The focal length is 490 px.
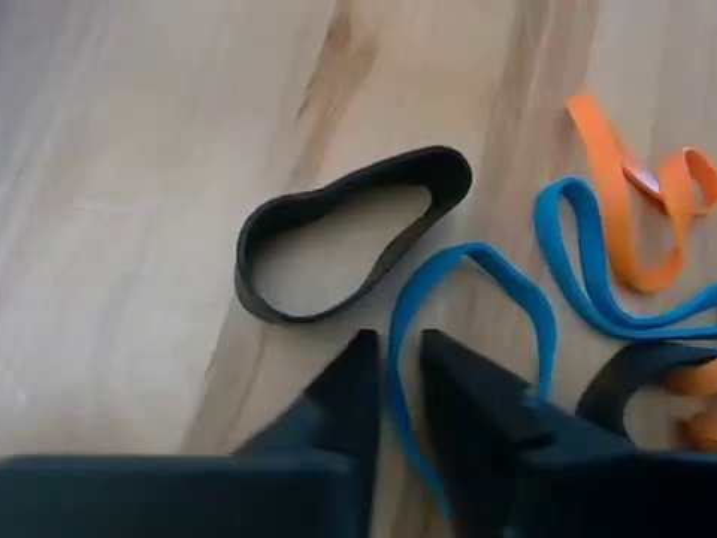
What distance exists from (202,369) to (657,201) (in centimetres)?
12.0

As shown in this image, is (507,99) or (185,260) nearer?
(185,260)

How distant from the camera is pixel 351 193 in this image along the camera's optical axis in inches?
4.27

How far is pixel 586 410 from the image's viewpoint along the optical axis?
0.108m

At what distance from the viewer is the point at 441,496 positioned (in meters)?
0.102

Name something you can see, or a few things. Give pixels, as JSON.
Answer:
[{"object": "black band", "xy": [348, 232]}]

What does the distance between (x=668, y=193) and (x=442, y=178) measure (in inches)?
2.41

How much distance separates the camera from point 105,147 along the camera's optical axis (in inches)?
4.16

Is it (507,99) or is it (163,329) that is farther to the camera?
(507,99)

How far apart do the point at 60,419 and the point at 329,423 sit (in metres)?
0.063

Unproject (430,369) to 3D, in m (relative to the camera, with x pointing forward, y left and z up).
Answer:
(0.092, -0.014, -0.019)

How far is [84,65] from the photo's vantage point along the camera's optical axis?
10.9 centimetres

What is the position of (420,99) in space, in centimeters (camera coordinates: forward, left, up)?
(12.1, -1.5, 4.2)

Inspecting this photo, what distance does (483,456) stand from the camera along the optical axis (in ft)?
0.219

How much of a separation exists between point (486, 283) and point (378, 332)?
1.11 inches

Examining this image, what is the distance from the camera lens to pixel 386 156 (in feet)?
0.380

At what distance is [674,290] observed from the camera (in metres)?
0.123
